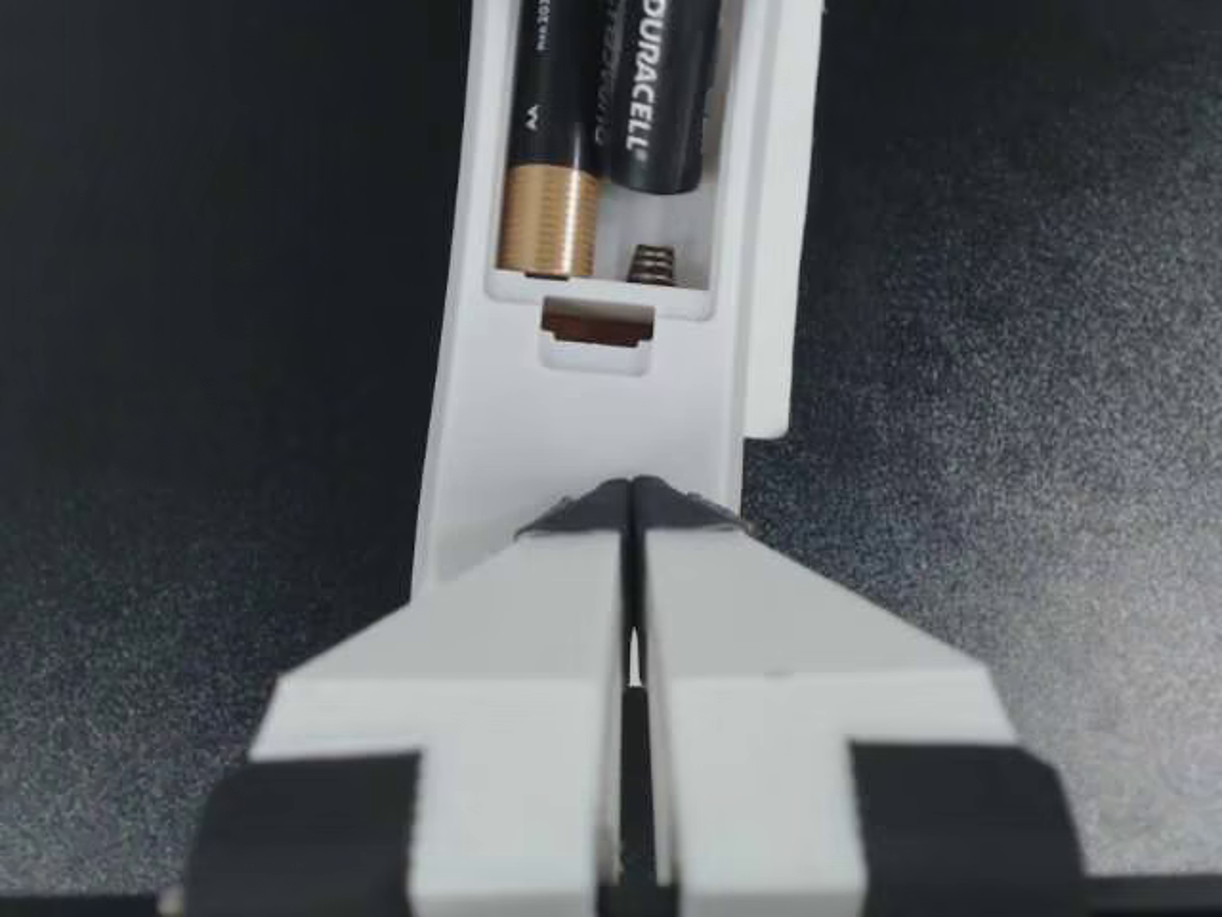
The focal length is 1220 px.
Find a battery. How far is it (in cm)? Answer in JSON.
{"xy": [669, 37], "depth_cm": 14.8}
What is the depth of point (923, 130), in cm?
19.4
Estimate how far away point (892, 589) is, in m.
0.190
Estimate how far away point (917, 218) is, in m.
0.193
